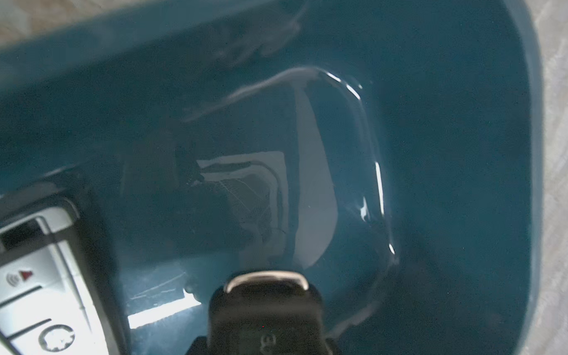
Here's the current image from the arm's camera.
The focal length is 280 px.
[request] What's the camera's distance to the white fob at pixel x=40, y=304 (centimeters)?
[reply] It's 8.8 centimeters away.
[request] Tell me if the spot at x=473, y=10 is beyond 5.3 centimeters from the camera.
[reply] Yes.
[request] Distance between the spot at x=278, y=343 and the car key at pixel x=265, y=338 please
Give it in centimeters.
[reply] That's roughly 0.4 centimeters.
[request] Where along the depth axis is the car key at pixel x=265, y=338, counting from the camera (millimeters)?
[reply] Depth: 70 millimeters.
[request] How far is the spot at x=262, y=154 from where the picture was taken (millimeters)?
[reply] The spot at x=262, y=154 sits about 113 millimeters away.
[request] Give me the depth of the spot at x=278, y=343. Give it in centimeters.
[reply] That's 7.1 centimeters.
